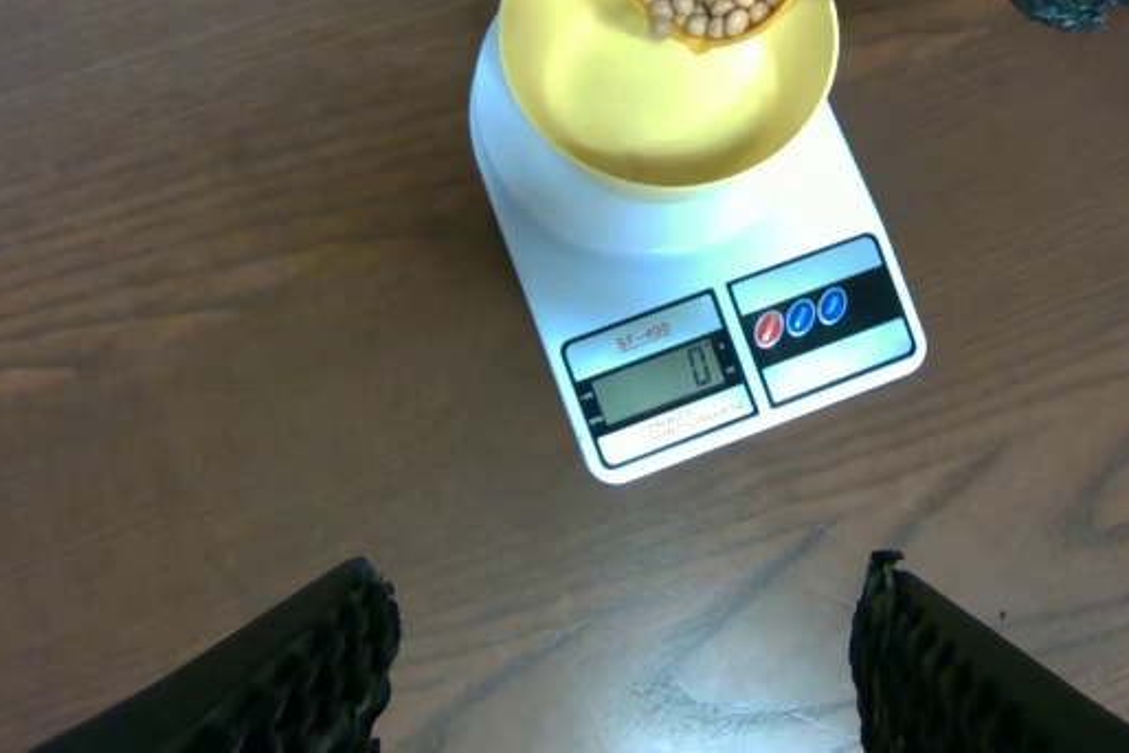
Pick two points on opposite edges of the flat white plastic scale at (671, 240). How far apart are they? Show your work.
Physical span ≈ 14.9 cm
Edges: (516, 269), (846, 149)
Span in pixels = √((846 - 516)² + (269 - 149)²) = 351 px
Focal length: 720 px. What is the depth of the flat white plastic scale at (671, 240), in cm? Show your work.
Distance from the camera = focal length × physical span / span in pixels = 720 × 14.9 / 351 = 30.6 cm
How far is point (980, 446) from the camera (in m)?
0.31
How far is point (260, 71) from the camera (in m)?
0.33
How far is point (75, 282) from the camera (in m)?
0.31
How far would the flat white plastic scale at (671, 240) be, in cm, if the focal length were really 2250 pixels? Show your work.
Distance from the camera = focal length × physical span / span in pixels = 2250 × 14.9 / 351 = 95.5 cm
